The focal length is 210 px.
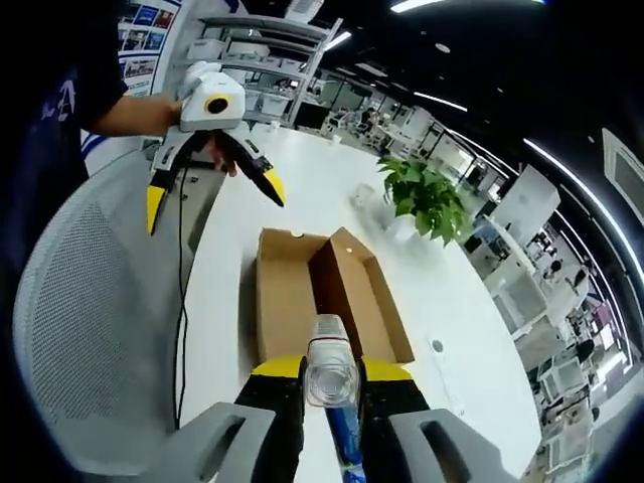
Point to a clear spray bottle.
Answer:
(329,364)

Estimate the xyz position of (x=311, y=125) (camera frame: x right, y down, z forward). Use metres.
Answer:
(-0.262, -1.684, 2.282)

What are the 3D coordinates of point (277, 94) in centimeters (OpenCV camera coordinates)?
(-59.3, -178.1, 172.5)

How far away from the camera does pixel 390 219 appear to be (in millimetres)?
766

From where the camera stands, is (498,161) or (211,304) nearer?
(211,304)

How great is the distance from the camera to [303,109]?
81.94 inches

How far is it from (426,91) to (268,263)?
636.4 cm

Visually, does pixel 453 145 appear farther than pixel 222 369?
Yes

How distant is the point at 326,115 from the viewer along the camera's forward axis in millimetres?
2302

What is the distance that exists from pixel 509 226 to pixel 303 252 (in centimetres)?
506.5

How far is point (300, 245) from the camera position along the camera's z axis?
1.544 ft

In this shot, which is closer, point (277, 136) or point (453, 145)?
point (277, 136)

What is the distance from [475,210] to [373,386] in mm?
5781

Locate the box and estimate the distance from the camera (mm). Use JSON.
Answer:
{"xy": [302, 291], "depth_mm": 455}

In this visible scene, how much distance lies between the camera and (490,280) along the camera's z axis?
2275 mm

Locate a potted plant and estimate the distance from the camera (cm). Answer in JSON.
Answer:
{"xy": [428, 196], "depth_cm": 61.6}

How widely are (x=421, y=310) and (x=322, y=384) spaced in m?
0.548

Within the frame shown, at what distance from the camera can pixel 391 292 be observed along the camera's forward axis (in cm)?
57.1

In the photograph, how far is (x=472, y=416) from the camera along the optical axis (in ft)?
1.179

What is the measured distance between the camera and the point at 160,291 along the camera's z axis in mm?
291
